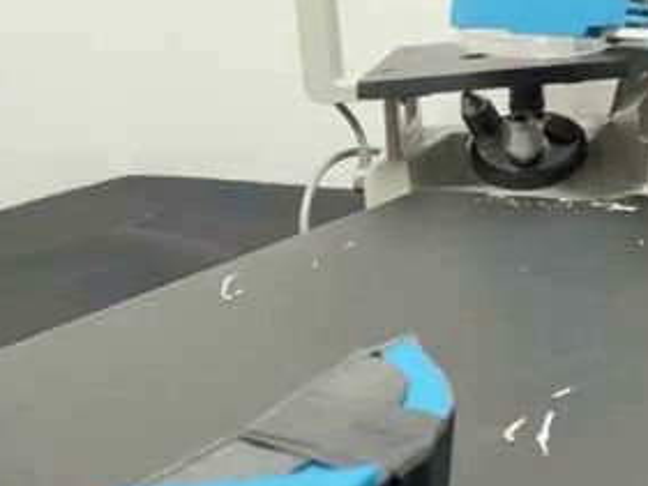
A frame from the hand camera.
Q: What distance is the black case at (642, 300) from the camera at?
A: 34.7 centimeters
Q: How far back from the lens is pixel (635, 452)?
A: 25.1 centimeters
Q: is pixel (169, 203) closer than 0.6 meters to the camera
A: no
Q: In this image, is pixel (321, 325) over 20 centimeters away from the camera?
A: yes
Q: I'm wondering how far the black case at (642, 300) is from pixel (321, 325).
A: 10.6 centimeters
